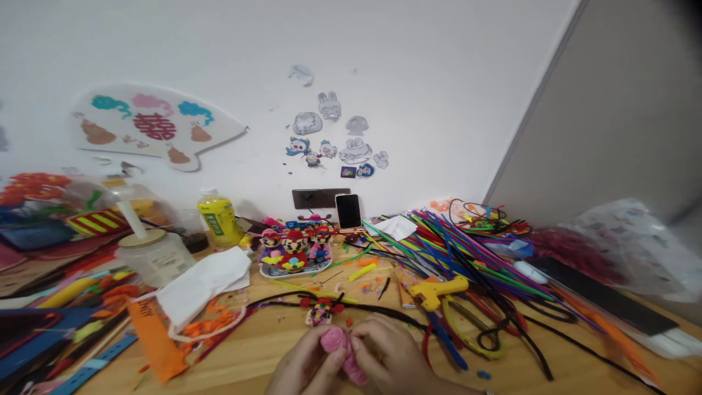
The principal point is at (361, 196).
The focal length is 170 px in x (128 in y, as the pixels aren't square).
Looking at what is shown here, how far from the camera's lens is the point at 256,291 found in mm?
338

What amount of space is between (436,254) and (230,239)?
52.7cm

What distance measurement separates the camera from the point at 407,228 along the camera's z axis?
0.475m

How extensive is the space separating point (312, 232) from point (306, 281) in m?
0.135

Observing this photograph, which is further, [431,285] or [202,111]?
[202,111]

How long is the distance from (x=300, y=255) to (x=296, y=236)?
5.6cm

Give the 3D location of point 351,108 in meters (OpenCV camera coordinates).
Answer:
(-0.025, -0.287, 0.428)

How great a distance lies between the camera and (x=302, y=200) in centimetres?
53.2

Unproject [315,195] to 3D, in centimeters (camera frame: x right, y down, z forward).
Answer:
(-13.7, -0.3, 52.6)

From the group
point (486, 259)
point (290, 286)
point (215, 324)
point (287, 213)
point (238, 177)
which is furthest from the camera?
point (287, 213)

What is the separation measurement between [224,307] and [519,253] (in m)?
0.637

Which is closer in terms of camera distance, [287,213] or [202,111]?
[202,111]

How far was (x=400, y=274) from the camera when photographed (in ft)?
1.143

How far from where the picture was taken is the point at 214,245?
0.470m

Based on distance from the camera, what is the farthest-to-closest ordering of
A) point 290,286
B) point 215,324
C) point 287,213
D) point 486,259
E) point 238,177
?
point 287,213 → point 238,177 → point 486,259 → point 290,286 → point 215,324

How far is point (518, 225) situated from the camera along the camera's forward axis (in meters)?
0.503

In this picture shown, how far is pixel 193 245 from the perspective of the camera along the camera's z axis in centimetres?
43.6

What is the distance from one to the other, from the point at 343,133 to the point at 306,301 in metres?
0.485

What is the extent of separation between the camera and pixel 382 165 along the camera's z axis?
0.522 m

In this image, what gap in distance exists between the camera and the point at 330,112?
0.423 meters

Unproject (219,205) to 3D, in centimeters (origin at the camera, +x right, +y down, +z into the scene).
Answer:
(-33.4, 2.7, 41.1)

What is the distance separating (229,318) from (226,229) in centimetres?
26.0
